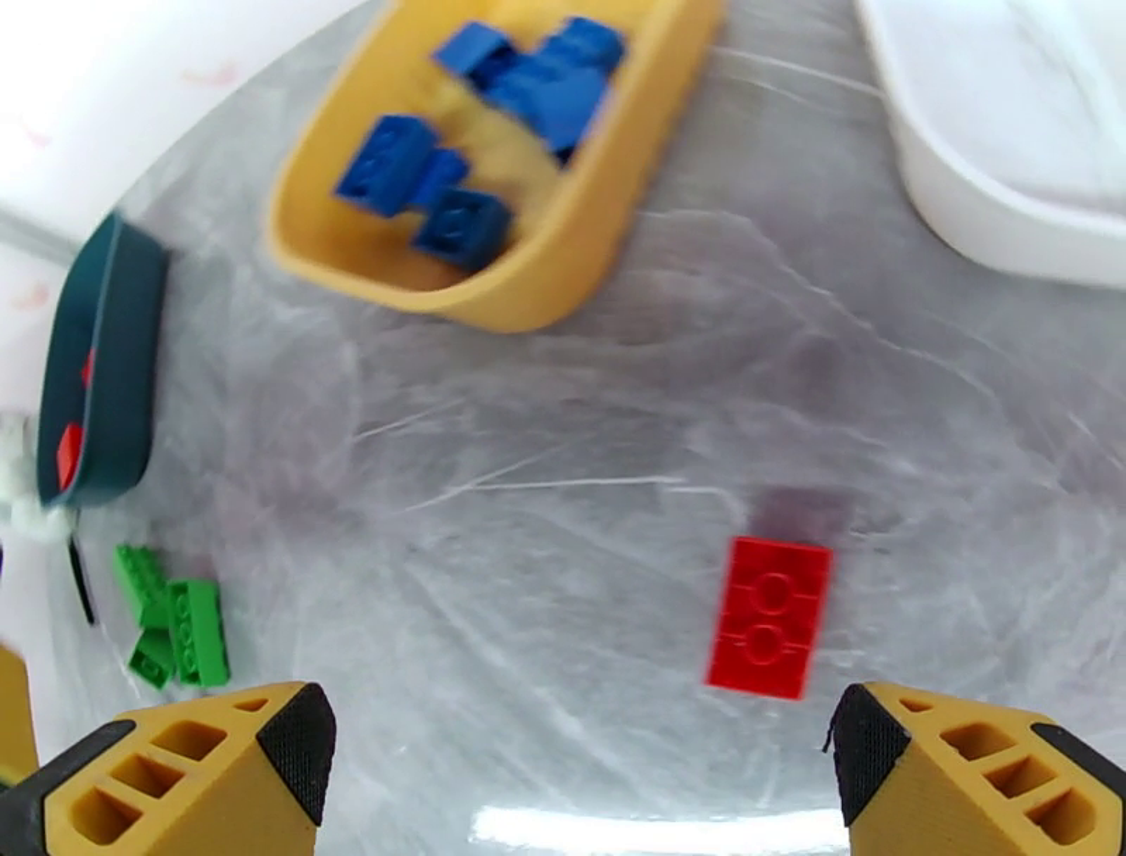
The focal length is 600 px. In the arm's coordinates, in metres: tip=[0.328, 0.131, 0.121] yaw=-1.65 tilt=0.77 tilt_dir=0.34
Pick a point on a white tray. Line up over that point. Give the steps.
White tray: at (1007, 90)
Where the gripper would land: (706, 640)
Gap right in the picture ≈ 0.165 m
Gap up in the picture ≈ 0.214 m
Picture right, in the arm's axes = (cos(yaw), sin(yaw)) = (cos(-1.65), sin(-1.65)) = (-0.079, -0.997)
Picture up, in the arm's axes = (-sin(yaw), cos(yaw)) = (0.997, -0.079)
Move = gap right × picture right + gap up × picture up = 0.165 × (-0.079, -0.997) + 0.214 × (0.997, -0.079) = (0.200, -0.181) m
Target = tip + move = (0.328, 0.131) + (0.200, -0.181) = (0.528, -0.050) m
Distance to move = √(0.200² + (-0.181)²) = 0.270 m
Lined up to begin with (within 0.02 m)? 0.270 ≥ 0.02, so no
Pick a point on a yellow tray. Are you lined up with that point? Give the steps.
Yellow tray: at (572, 211)
Where the gripper would land: (706, 640)
Gap right in the picture ≈ -0.022 m
Gap up in the picture ≈ 0.129 m
Picture right, in the arm's axes = (cos(yaw), sin(yaw)) = (cos(-1.65), sin(-1.65)) = (-0.079, -0.997)
Picture up, in the arm's axes = (-sin(yaw), cos(yaw)) = (0.997, -0.079)
Move = gap right × picture right + gap up × picture up = -0.022 × (-0.079, -0.997) + 0.129 × (0.997, -0.079) = (0.130, 0.012) m
Target = tip + move = (0.328, 0.131) + (0.130, 0.012) = (0.458, 0.143) m
Distance to move = √(0.130² + 0.012²) = 0.131 m
Lined up (within 0.02 m)? 0.131 ≥ 0.02, so no
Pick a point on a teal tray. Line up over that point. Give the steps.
Teal tray: at (111, 301)
Where the gripper would land: (706, 640)
Gap right in the picture ≈ -0.388 m
Gap up in the picture ≈ 0.193 m
Picture right, in the arm's axes = (cos(yaw), sin(yaw)) = (cos(-1.65), sin(-1.65)) = (-0.079, -0.997)
Picture up, in the arm's axes = (-sin(yaw), cos(yaw)) = (0.997, -0.079)
Move = gap right × picture right + gap up × picture up = -0.388 × (-0.079, -0.997) + 0.193 × (0.997, -0.079) = (0.223, 0.372) m
Target = tip + move = (0.328, 0.131) + (0.223, 0.372) = (0.551, 0.503) m
Distance to move = √(0.223² + 0.372²) = 0.434 m
Lined up to begin with (within 0.02 m)? 0.434 ≥ 0.02, so no
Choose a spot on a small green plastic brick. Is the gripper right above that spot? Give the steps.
Small green plastic brick: at (193, 599)
Where the gripper would land: (706, 640)
Gap right in the picture ≈ -0.273 m
Gap up in the picture ≈ -0.003 m
Picture right, in the arm's axes = (cos(yaw), sin(yaw)) = (cos(-1.65), sin(-1.65)) = (-0.079, -0.997)
Picture up, in the arm's axes = (-sin(yaw), cos(yaw)) = (0.997, -0.079)
Move = gap right × picture right + gap up × picture up = -0.273 × (-0.079, -0.997) + (-0.003) × (0.997, -0.079) = (0.019, 0.272) m
Target = tip + move = (0.328, 0.131) + (0.019, 0.272) = (0.347, 0.403) m
Distance to move = √(0.019² + 0.272²) = 0.273 m
Lined up (within 0.02 m)? 0.273 ≥ 0.02, so no
